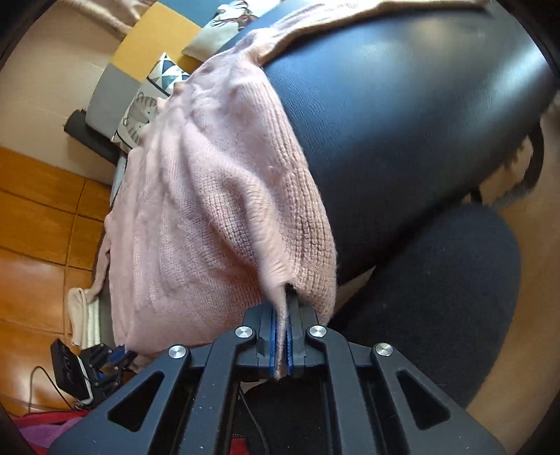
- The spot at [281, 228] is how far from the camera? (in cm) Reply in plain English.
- Measured from the camera, the spot at [281, 228] is 10.9 centimeters away.
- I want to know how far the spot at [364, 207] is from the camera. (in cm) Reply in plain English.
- From the look of it, the spot at [364, 207] is 10.7 centimeters from the camera.
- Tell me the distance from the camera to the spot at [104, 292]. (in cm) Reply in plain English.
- The picture puts the spot at [104, 292] at a depth of 47.5 centimeters.
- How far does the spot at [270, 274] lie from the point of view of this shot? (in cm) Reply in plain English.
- The scene depth at the spot at [270, 274] is 9.9 centimeters.
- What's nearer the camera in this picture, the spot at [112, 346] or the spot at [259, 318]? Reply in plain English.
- In the comparison between the spot at [112, 346] and the spot at [259, 318], the closer to the camera is the spot at [259, 318].
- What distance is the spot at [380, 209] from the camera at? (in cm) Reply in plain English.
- Along the camera's viewing axis, the spot at [380, 209] is 10.3 centimeters out.
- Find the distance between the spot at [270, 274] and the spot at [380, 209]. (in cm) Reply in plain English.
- The actual distance between the spot at [270, 274] and the spot at [380, 209] is close to 6.6 centimeters.
